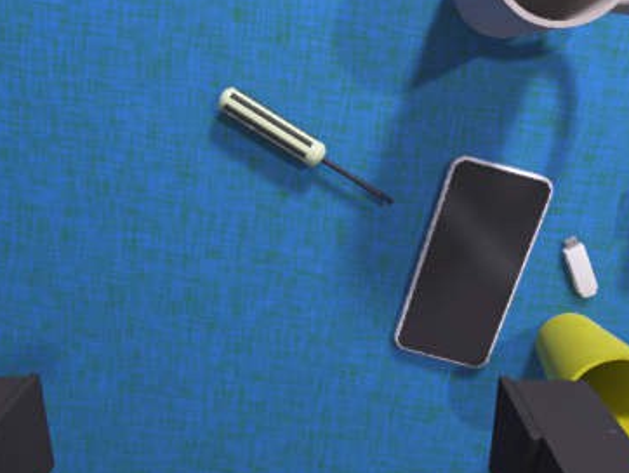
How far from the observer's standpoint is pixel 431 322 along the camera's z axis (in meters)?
0.44

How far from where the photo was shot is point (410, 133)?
41.4 centimetres

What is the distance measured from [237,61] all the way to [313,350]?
0.715 feet

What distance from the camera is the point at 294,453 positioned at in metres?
0.49

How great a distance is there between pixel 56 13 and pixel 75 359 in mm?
256

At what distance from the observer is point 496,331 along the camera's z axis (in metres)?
0.44

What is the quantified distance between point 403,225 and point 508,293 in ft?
0.29

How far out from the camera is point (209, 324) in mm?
461

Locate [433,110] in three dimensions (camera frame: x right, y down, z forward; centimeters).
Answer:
(8.0, -8.5, 41.0)

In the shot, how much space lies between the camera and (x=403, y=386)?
0.47 m

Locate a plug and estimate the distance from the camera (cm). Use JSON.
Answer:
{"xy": [579, 268], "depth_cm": 42.6}

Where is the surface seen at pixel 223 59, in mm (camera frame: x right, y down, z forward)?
(-61, -119, 408)

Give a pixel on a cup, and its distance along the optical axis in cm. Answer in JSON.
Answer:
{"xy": [614, 379], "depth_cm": 41.7}

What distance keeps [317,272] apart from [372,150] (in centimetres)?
9.7

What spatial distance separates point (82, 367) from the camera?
1.567 ft

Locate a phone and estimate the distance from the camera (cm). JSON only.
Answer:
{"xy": [471, 261], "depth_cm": 42.8}

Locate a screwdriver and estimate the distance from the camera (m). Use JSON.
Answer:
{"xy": [282, 134], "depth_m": 0.402}

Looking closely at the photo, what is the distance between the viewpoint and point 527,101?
405 mm
